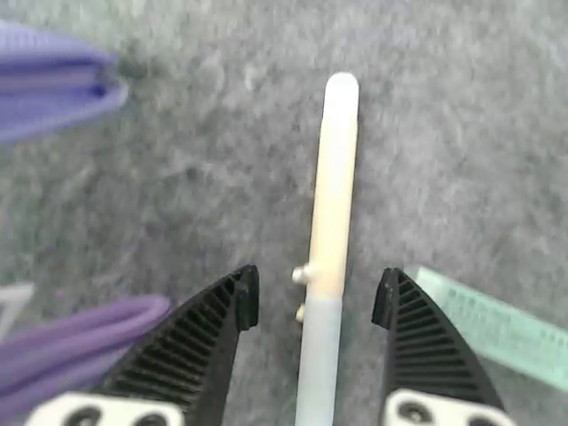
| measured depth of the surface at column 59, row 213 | 5.4 inches. |
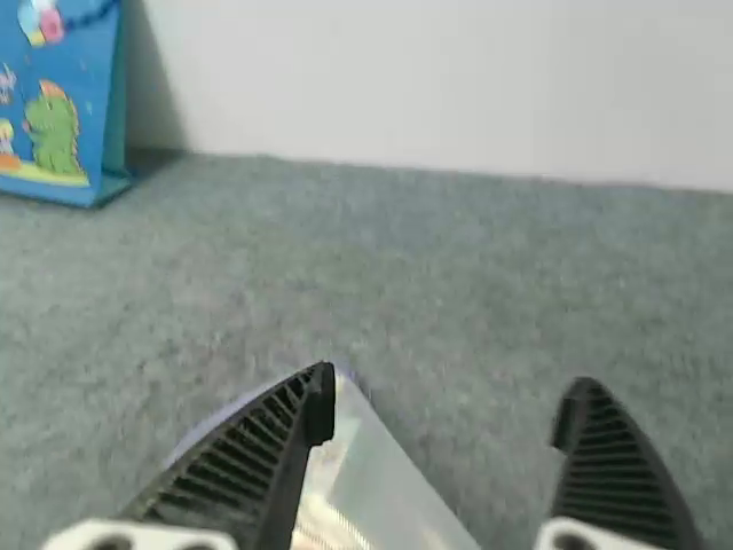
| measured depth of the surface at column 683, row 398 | 13.1 inches. |
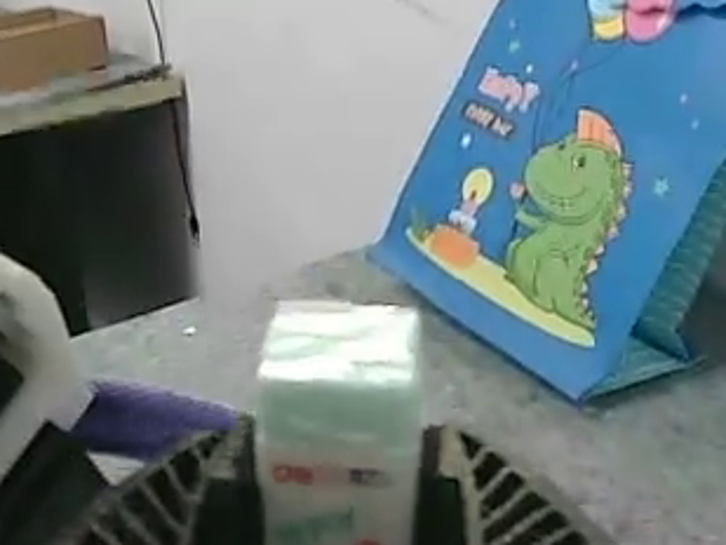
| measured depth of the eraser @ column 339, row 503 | 4.6 inches. |
